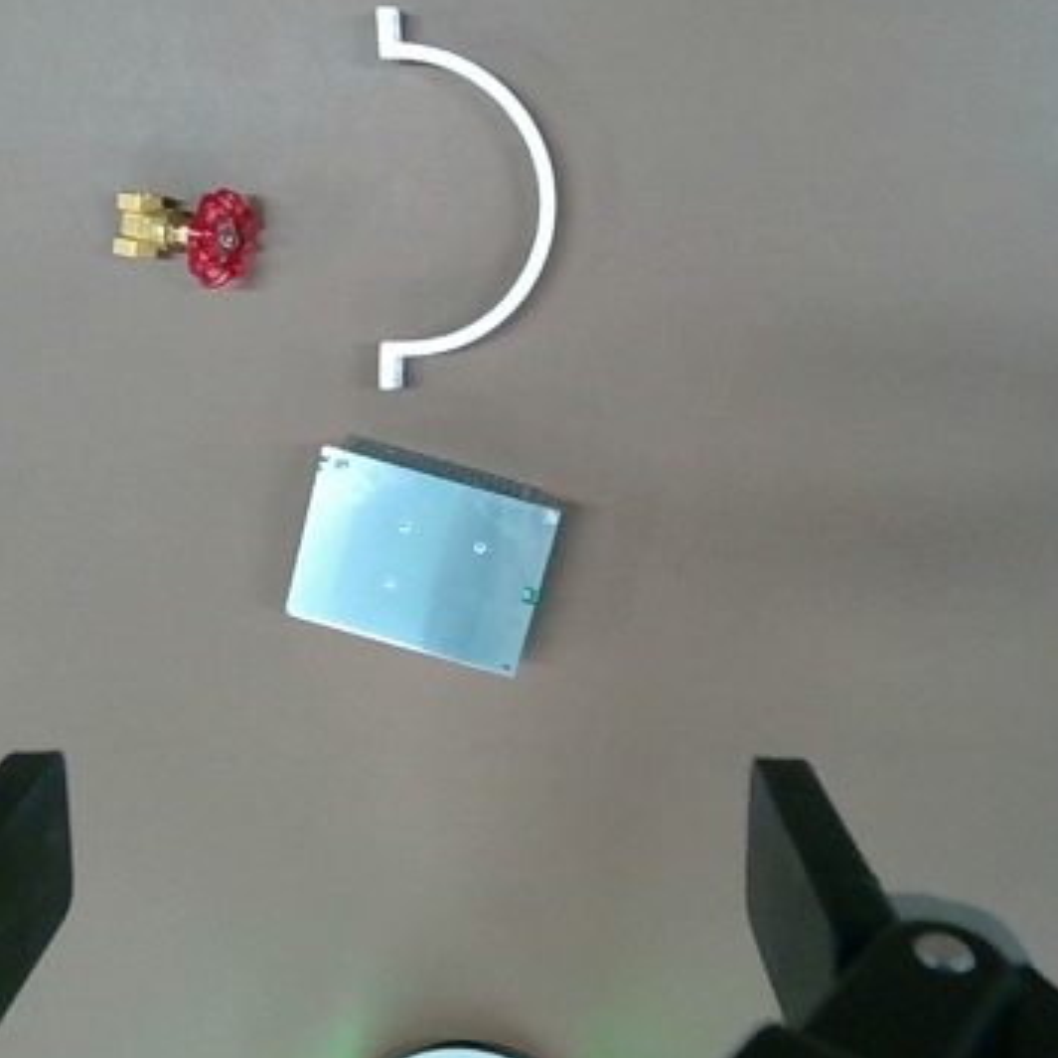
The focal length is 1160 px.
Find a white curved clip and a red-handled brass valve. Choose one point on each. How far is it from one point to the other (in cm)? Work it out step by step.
White curved clip: pixel (394, 46), depth ~ 59.1 cm
Red-handled brass valve: pixel (216, 230), depth ~ 59.9 cm
Offset across the image ~ 13.2 cm
Depth offset = 59.9 - 59.1 = 0.8 cm
Total distance = sqrt(offset across the image**2 + depth offset**2) = sqrt(13.2**2 + 0.8**2) = 13.2 cm
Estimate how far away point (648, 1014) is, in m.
0.697
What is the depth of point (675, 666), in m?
0.657
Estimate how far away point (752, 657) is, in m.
0.652
